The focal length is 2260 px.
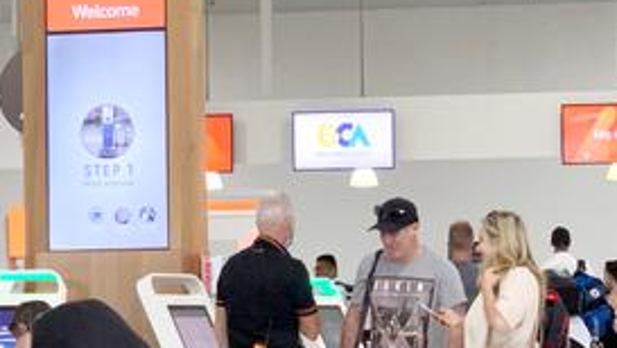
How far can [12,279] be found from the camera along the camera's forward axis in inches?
351

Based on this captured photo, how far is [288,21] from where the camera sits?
22.9 meters

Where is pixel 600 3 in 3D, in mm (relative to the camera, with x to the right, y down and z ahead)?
(2858, -1674, 22457)

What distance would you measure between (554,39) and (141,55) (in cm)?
1288

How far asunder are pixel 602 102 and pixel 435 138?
1330 millimetres

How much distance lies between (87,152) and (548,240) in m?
12.9

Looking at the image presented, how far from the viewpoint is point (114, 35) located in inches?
395

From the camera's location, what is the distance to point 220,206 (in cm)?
1668

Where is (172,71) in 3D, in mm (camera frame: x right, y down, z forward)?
(-596, -453, 9928)

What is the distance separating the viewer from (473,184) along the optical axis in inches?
887

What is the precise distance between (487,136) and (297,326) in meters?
8.91

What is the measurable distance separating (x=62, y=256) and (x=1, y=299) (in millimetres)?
1166

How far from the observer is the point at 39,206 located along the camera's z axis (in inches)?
396

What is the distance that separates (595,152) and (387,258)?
8800 millimetres

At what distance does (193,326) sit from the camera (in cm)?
947

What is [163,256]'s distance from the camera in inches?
389

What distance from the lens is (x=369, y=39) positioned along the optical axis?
74.9 ft

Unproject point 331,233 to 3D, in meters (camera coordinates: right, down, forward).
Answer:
(0.23, 0.60, 22.63)
